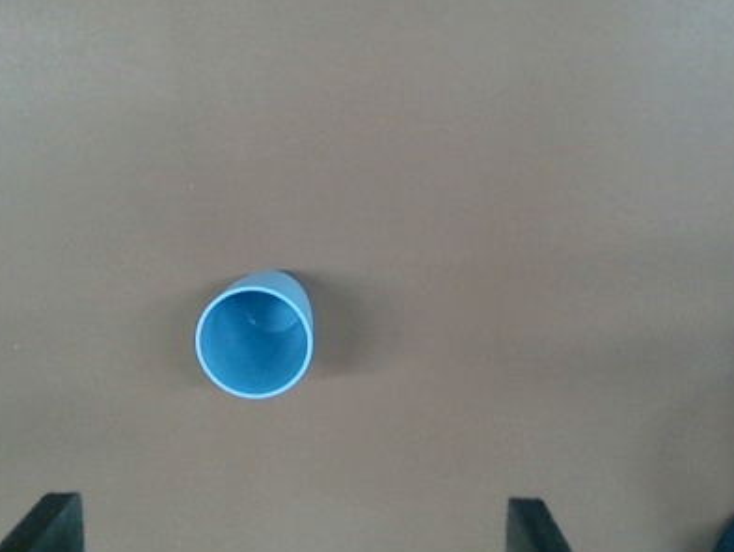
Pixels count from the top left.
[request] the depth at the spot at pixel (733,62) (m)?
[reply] The spot at pixel (733,62) sits about 0.548 m away.
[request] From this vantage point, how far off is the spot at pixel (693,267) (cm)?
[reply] Looks like 58.3 cm.
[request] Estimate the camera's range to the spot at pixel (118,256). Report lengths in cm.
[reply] It's 58.0 cm away.
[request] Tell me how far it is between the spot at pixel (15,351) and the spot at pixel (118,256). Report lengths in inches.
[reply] About 4.9 in, straight-line.
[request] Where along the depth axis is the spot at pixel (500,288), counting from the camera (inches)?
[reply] The spot at pixel (500,288) sits about 23.1 in away.
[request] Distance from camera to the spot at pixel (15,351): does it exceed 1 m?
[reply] no
